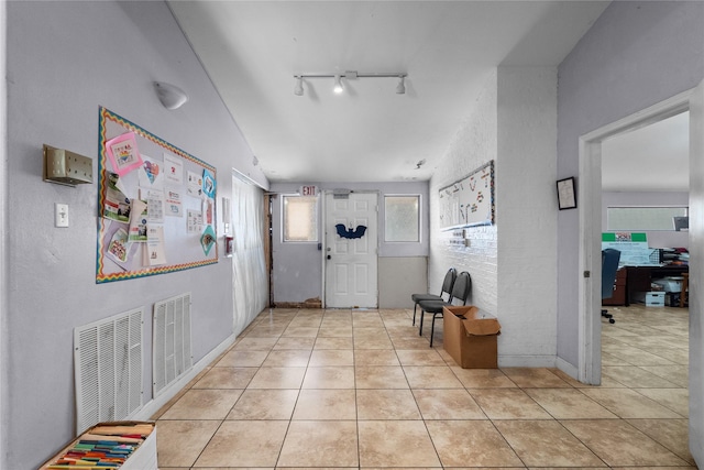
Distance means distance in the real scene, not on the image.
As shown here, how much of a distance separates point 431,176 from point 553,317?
9.54 ft

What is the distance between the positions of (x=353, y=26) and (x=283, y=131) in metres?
1.61

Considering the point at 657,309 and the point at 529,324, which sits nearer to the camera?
the point at 529,324

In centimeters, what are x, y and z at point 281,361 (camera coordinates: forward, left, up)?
(293, 68, -120)

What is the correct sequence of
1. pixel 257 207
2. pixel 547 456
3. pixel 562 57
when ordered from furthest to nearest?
pixel 257 207 → pixel 562 57 → pixel 547 456

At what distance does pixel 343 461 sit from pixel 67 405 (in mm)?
1352

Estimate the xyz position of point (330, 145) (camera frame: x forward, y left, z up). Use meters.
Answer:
(4.00, 0.28, 1.16)

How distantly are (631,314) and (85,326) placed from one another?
639 cm

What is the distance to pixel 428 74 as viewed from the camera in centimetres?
281

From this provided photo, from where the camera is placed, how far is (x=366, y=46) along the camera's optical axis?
8.25ft

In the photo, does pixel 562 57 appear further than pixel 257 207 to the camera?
No

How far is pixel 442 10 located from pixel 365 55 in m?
0.68

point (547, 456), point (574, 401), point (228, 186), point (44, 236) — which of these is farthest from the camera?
point (228, 186)

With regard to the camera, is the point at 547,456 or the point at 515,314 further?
the point at 515,314

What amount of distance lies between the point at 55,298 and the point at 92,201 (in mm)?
501

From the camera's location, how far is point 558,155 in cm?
273

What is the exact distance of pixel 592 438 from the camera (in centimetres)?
180

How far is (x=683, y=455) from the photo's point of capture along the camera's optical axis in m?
1.67

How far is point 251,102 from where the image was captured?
10.5 feet

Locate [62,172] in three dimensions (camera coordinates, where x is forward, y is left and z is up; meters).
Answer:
(1.32, 1.24, 0.27)

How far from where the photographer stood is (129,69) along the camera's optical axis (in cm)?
186

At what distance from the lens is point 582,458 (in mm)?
1645

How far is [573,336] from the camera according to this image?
254cm
